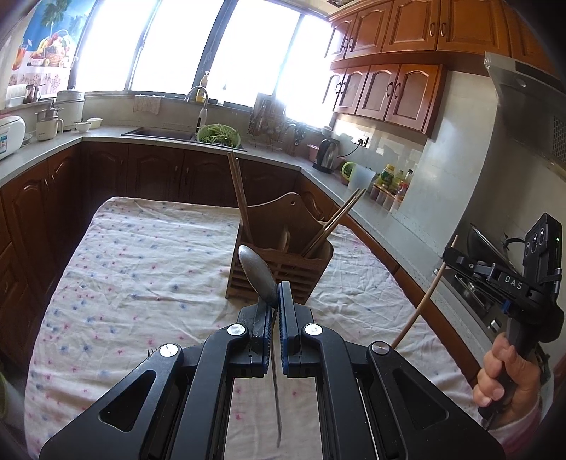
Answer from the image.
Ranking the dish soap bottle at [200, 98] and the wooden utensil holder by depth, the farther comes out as the dish soap bottle.
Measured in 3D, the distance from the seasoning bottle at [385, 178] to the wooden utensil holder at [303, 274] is 1.18 m.
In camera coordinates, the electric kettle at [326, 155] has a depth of 1.38 m.
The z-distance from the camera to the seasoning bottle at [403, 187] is 1.07 m.
